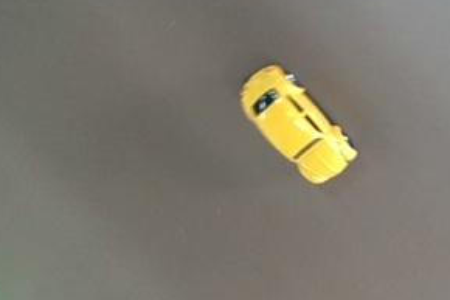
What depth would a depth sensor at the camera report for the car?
~46.8 cm
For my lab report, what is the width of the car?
~4.7 cm
